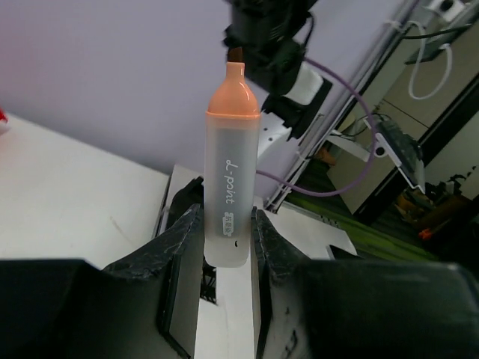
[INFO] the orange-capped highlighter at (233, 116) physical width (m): 0.022
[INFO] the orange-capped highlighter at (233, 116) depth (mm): 117
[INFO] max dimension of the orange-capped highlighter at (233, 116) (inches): 3.9
